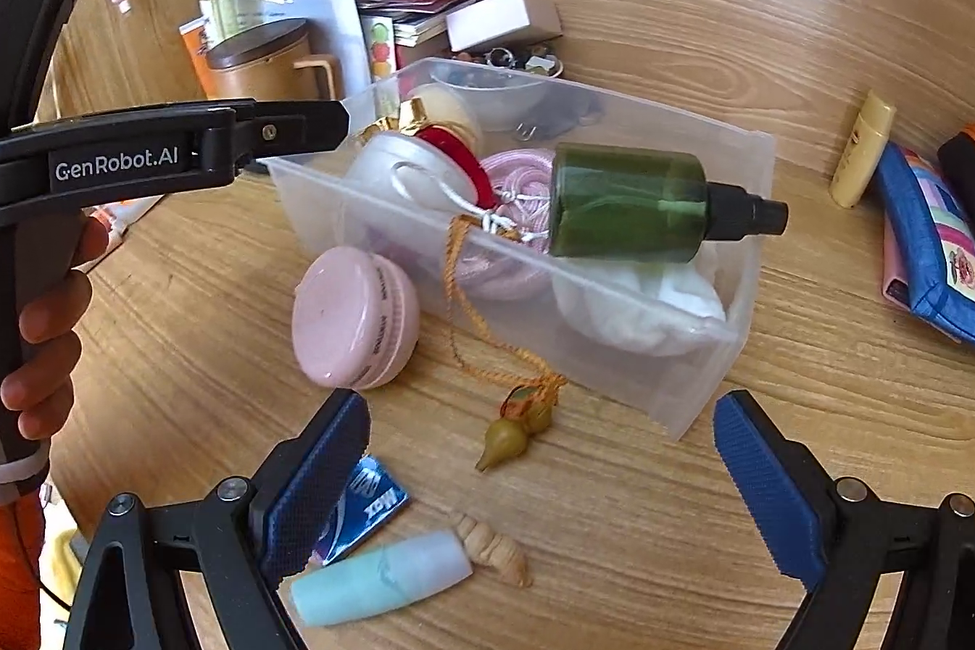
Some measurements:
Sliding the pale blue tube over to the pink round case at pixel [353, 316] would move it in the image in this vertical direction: up.
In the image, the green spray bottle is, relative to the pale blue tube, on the right.
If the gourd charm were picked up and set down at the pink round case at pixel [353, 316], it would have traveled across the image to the left.
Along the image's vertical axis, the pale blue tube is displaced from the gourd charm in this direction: down.
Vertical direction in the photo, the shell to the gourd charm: up.
